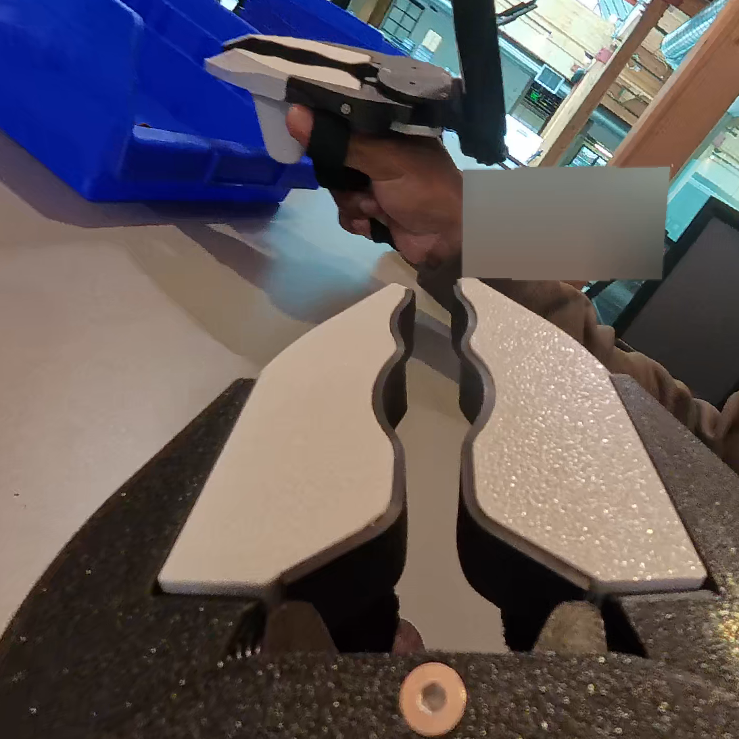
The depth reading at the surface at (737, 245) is 80.6 cm.
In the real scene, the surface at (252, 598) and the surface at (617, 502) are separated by 4.7 cm, point to point.
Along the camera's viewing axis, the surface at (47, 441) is 19.1 cm out.
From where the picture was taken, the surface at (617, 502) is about 7.0 cm away.
